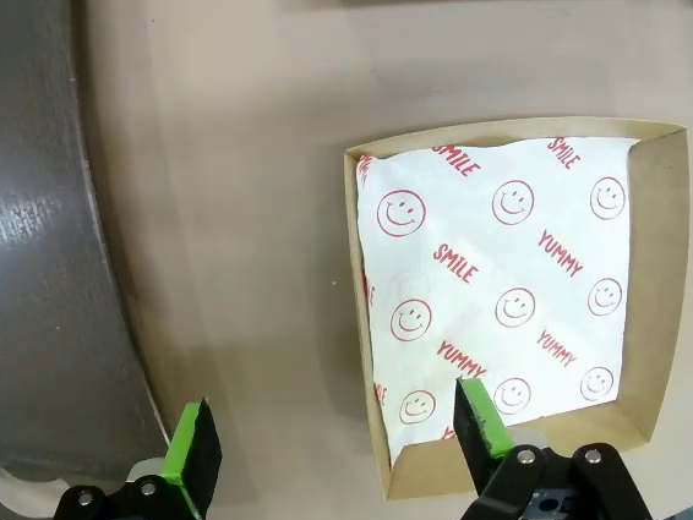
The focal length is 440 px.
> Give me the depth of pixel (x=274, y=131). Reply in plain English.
The depth is 160 millimeters.
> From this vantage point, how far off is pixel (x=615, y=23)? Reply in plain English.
Pixel (x=615, y=23) sits about 144 millimeters away.
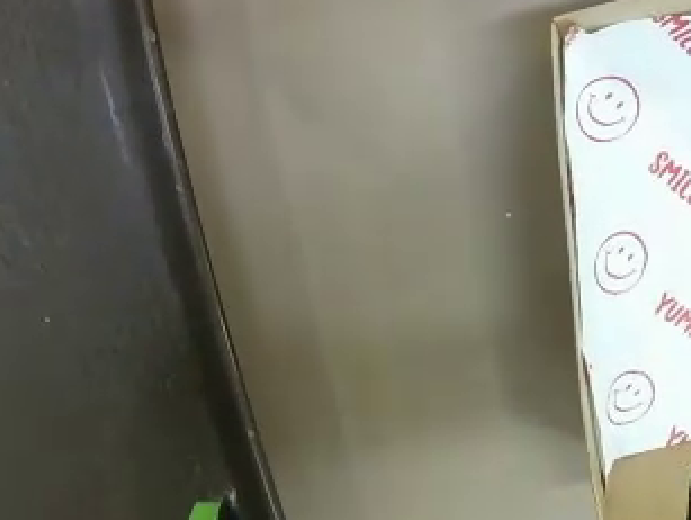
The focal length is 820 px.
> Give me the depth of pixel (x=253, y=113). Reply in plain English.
The depth is 213 millimeters.
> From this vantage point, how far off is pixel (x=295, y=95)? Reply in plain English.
Pixel (x=295, y=95) sits about 211 millimeters away.
